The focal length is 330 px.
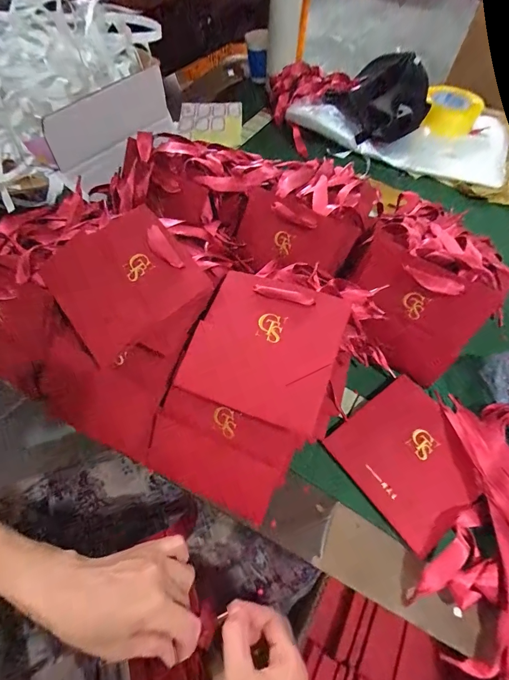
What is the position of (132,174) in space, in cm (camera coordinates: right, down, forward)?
(-16.6, -22.6, 44.4)

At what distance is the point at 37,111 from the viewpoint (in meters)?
0.36

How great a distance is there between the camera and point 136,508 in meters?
0.41

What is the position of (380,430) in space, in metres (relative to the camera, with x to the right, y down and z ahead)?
(0.144, 0.104, 0.371)

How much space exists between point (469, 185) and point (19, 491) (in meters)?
0.87

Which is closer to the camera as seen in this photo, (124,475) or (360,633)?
(124,475)

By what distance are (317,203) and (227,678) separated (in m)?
0.49

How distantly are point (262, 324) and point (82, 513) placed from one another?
32.6 centimetres

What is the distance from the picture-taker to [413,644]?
0.47 meters

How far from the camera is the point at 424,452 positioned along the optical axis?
1.186ft

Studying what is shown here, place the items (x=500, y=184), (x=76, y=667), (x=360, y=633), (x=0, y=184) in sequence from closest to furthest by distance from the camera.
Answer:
(x=76, y=667) < (x=0, y=184) < (x=360, y=633) < (x=500, y=184)

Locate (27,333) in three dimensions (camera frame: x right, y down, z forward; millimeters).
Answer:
(-276, -8, 396)

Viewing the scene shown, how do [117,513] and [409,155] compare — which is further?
[409,155]

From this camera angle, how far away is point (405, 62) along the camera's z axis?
2.054 feet

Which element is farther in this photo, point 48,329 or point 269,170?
point 269,170

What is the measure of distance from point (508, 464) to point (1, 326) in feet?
1.93

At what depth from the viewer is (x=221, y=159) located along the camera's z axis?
0.46 meters

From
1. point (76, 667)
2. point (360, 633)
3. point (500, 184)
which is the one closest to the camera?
point (76, 667)

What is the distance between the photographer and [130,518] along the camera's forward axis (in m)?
0.41

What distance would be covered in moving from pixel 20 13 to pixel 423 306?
0.58m

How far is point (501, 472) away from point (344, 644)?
1.214 ft

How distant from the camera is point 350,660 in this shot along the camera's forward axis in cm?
47.2

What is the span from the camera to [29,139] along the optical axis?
1.280ft
